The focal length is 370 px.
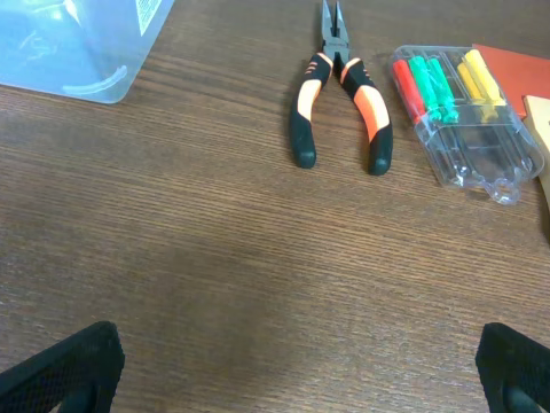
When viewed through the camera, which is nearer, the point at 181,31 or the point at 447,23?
the point at 181,31

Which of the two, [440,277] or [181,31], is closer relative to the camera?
[440,277]

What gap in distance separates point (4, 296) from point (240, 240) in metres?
0.108

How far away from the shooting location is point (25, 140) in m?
0.213

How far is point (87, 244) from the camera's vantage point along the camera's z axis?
0.188 meters

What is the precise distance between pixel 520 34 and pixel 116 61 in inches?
13.39

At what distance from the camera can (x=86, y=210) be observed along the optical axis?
197mm

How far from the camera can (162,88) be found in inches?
9.55

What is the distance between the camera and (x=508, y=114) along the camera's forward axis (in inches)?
9.28

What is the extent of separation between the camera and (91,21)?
0.629 ft

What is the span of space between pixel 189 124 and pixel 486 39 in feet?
0.883

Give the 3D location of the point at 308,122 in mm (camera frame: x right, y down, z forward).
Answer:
(21, -51, 224)

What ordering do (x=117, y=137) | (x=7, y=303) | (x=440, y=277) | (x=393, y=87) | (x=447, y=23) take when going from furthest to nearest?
(x=447, y=23) → (x=393, y=87) → (x=117, y=137) → (x=440, y=277) → (x=7, y=303)

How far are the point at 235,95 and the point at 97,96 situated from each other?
8.2 cm

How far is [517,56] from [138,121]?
29.3cm

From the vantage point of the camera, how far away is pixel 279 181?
21.8cm

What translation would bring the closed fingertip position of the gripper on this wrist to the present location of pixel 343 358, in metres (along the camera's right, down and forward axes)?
(0.027, 0.037, 0.079)

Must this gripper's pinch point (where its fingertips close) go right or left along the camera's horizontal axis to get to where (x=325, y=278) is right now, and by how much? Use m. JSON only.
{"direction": "right", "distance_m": 0.021}

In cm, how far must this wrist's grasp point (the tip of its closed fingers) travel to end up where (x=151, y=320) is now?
10.2

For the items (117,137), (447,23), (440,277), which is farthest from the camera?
(447,23)

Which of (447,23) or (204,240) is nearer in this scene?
(204,240)

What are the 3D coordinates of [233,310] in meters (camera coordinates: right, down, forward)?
(-0.020, 0.050, 0.180)

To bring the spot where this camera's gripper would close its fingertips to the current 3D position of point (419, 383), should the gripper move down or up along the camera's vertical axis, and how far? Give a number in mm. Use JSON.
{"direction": "down", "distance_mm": 49}

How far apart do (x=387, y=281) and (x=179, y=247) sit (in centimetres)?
11.0

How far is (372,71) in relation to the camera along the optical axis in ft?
0.899

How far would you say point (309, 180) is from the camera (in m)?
0.221

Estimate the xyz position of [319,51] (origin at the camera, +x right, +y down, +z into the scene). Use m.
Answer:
(0.034, -0.117, 0.278)
